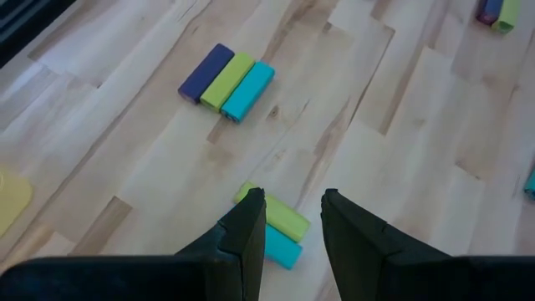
Width-wise, the cyan block seen at (242, 99) comes in at 0.026m.
The span of the cyan block seen at (242, 99) along its longest direction is 0.078m.
Edge to edge, the purple block seen at (206, 71) spans 0.024m.
The yellow-green block seen at (227, 80) sits 0.301m from the camera.
Between the yellow-green block seen at (227, 80) and the cyan block seen at (242, 99), the distance is 0.029m.
